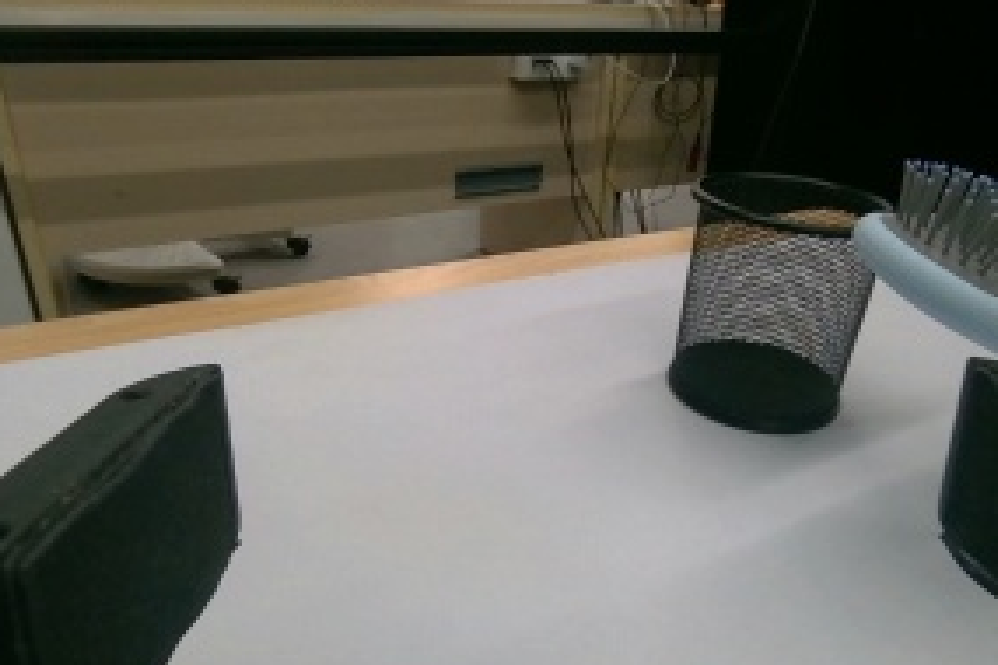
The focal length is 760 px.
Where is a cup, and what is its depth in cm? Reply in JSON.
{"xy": [779, 285], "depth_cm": 31.3}
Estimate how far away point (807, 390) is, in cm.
33.7
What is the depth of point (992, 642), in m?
0.238
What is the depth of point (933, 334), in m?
0.450
